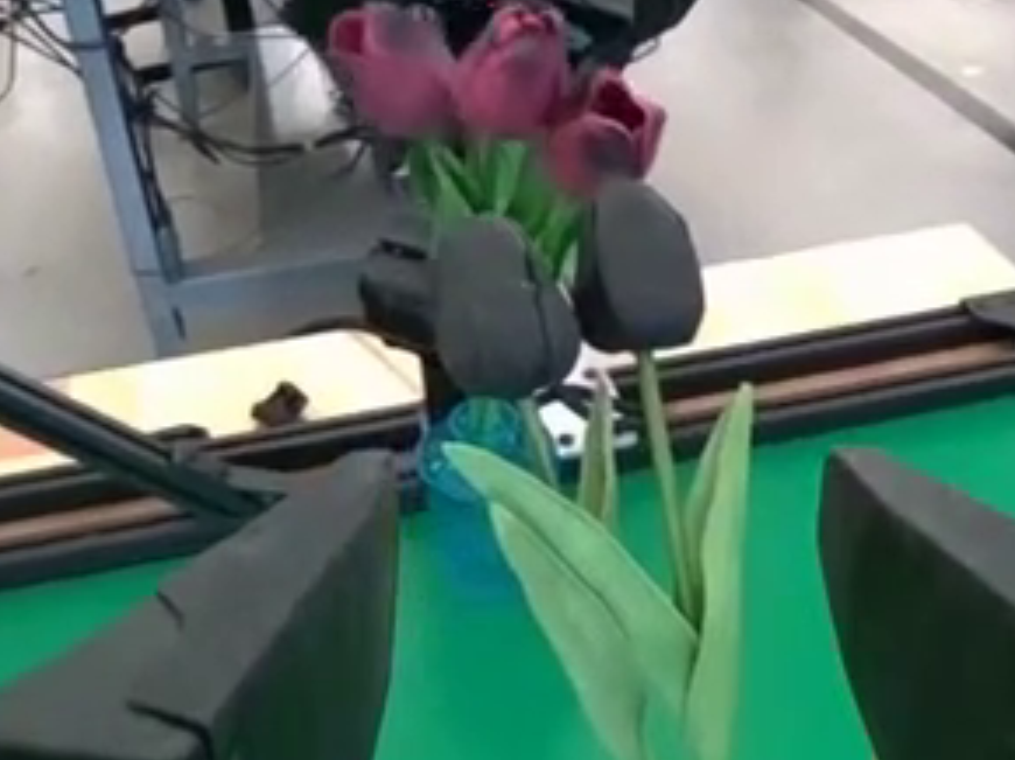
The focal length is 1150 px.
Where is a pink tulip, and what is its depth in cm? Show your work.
Pixel: (512, 71)
Opposite edges: (456, 70), (568, 70)
Size in pixels = 568 - 456 = 112 px
Real size ~ 3.9 cm
Distance = focal length * real size / size in pixels = 1150 * 3.9 / 112 = 40.0 cm
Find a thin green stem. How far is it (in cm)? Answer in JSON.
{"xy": [691, 593], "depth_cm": 28.2}
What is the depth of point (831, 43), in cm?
323.0
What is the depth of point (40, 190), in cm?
274.7
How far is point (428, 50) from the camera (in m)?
0.404
